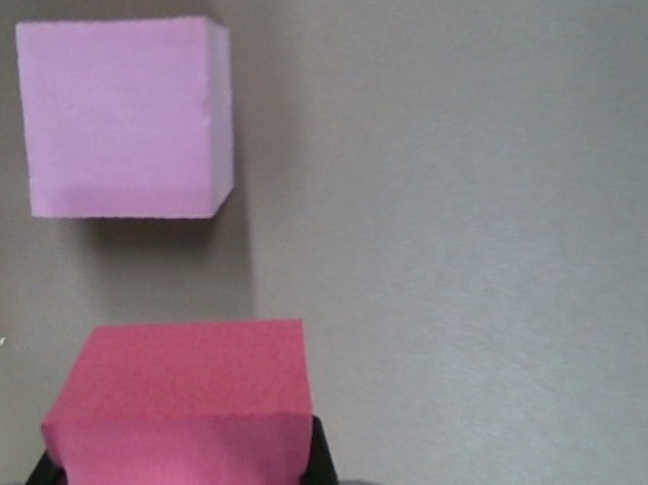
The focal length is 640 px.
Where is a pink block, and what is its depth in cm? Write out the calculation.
Position in the image: (128, 116)
Edge pixels: (122, 20), (129, 217)
Apparent size = √((129 - 122)² + (217 - 20)²) = 197 px
True size ≈ 6.1 cm
Distance from the camera = focal length · true size / apparent size = 640 · 6.1 / 197 = 19.8 cm
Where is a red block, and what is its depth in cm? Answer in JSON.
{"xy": [183, 447], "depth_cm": 13.7}
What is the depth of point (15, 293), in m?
0.283
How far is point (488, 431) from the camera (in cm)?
26.5
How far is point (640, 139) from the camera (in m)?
0.234
